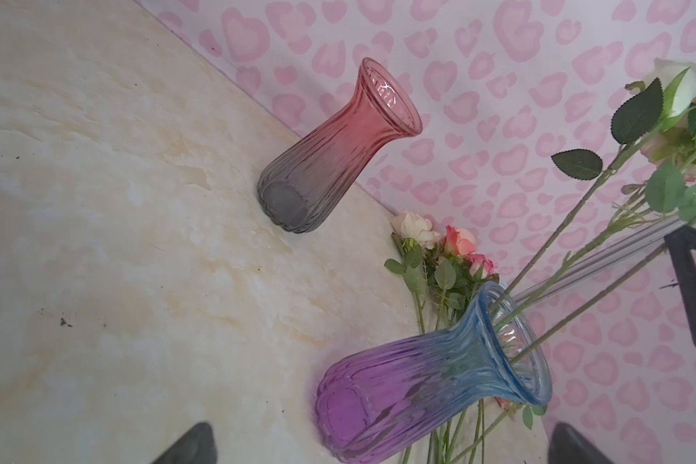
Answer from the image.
Q: how far are the fingertips from the purple-blue vase at (393, 392)? (Unit: centimeters) No need to be exact. Reply in plain English. The gap is 25 cm.
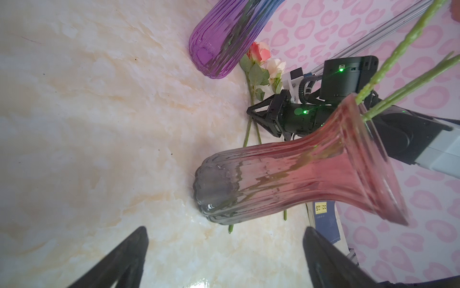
Q: how far are the fingertips from the vase at (253, 181)? (Unit: centimeters) No need to be exact. Reply in plain English. The gap is 9 cm.
